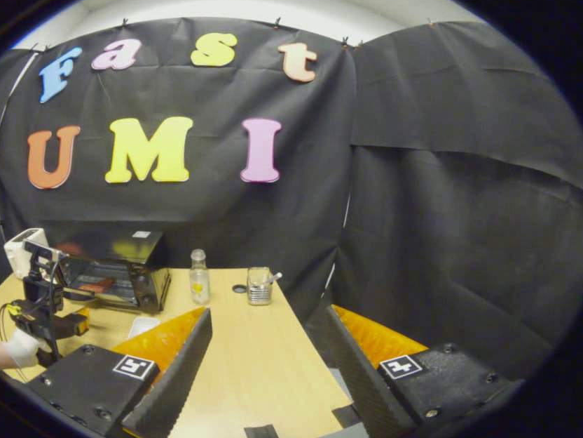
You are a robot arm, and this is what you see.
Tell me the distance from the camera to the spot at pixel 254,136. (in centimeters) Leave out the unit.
82.6
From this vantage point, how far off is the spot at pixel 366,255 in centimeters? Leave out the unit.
88.8
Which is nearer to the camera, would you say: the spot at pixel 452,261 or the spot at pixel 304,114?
spot at pixel 452,261
